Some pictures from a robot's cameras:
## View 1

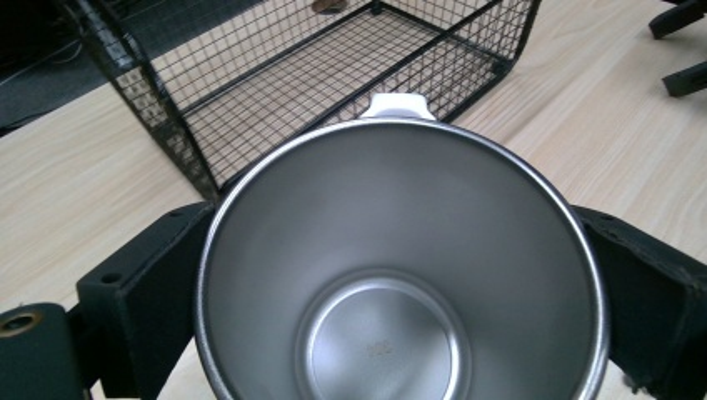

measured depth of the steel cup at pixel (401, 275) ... 11 cm
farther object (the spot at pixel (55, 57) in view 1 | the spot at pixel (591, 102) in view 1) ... the spot at pixel (55, 57) in view 1
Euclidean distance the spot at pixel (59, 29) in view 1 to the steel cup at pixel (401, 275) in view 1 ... 232 cm
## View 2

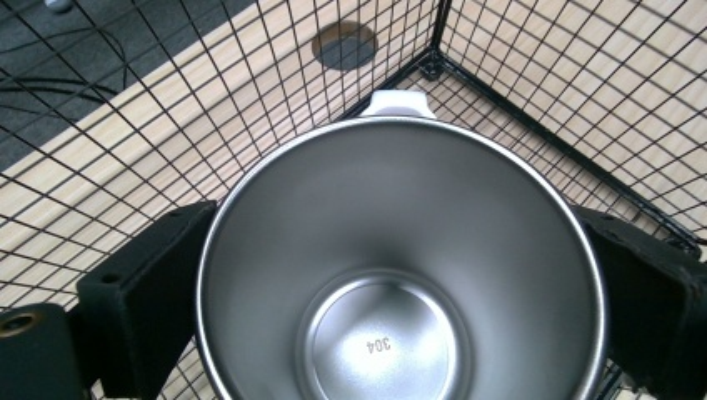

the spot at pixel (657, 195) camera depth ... 21 cm
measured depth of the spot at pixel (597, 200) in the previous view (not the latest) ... 28 cm
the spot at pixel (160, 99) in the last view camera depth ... 25 cm
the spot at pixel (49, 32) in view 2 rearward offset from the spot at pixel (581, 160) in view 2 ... 96 cm
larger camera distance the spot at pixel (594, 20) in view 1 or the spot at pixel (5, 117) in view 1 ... the spot at pixel (5, 117) in view 1
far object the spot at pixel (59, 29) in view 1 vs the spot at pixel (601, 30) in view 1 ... the spot at pixel (59, 29) in view 1
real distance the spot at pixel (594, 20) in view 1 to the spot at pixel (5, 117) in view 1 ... 195 cm
